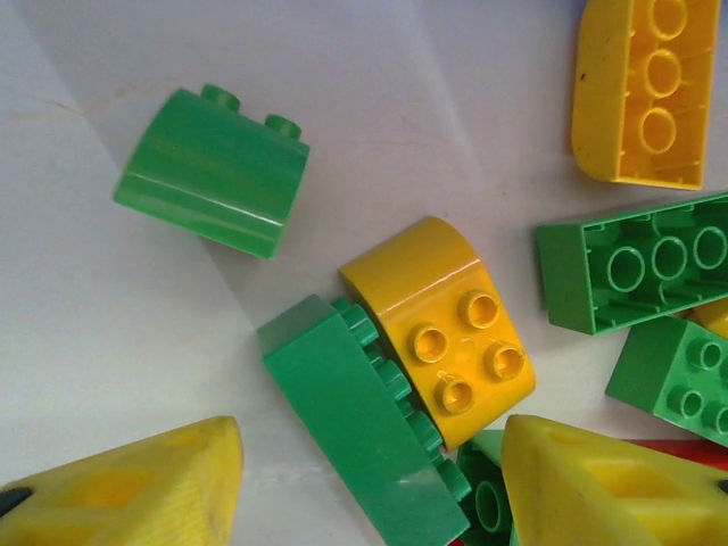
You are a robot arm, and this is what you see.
Suppose the green lego at (211, 171) and the green brick at (671, 372) trade spots. Would the green lego at (211, 171) then be the one farther right in the image?
1: no
2: yes
2

If they were matching objects, which would take up more pixels in this wrist-camera shot, the green brick at (671, 372) or the green lego at (211, 171)?
1: the green lego
2: the green brick
1

If this photo were printed on thin paper and viewed through the back against a light, would the green lego at (211, 171) appear to the left or right of the yellow brick at (428, 290)?
1: left
2: right
2

If a caption for this image read 'the yellow brick at (428, 290) is on the left, the green brick at (671, 372) is on the right', would the caption contain an error?
1: no
2: yes
1

